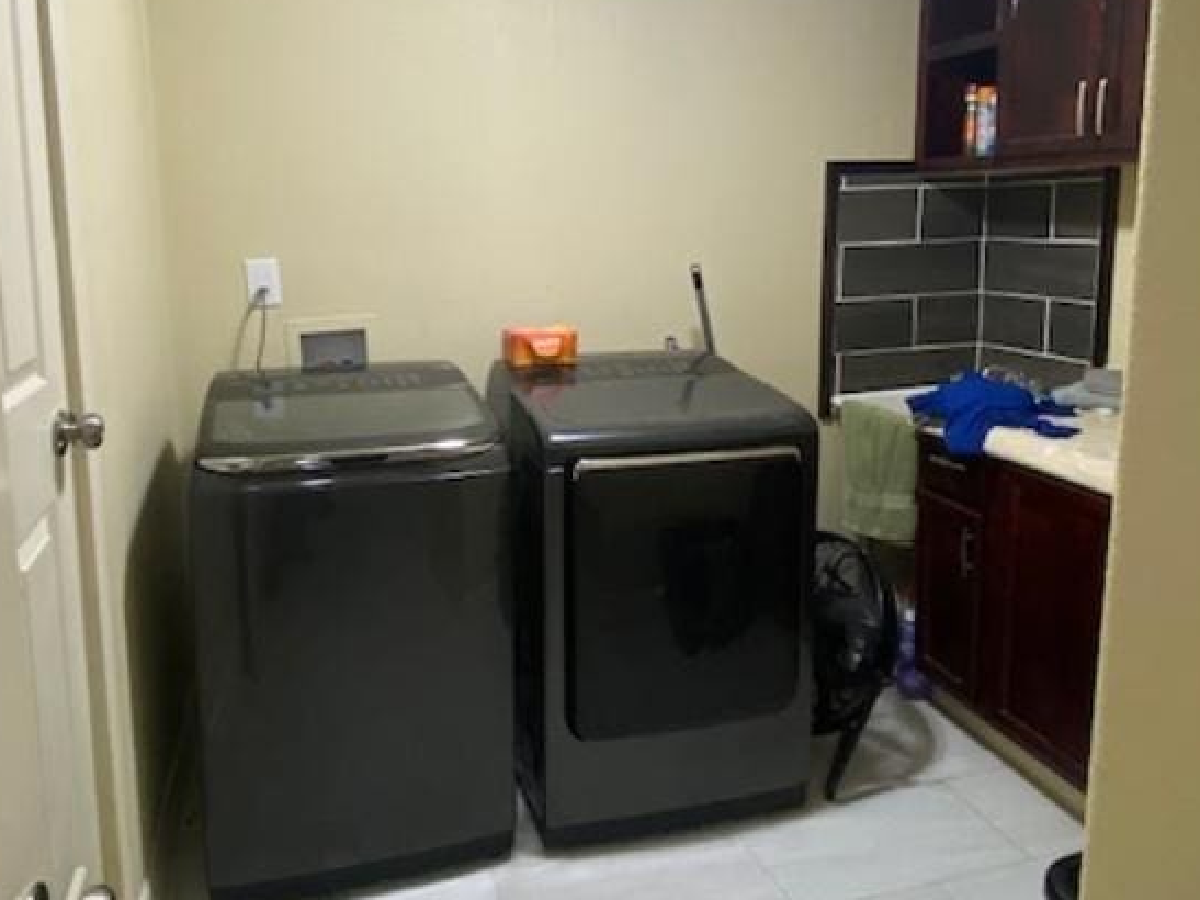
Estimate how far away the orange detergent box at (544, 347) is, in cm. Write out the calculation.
Endpoints: (501, 349), (578, 346)
Physical span ~ 19.8 cm
Span in pixels = sqrt((578 - 501)**2 + (349 - 346)**2) = 77 px
Focal length ~ 920 px
Depth = focal length * physical span / span in pixels = 920 * 19.8 / 77 = 236.6 cm
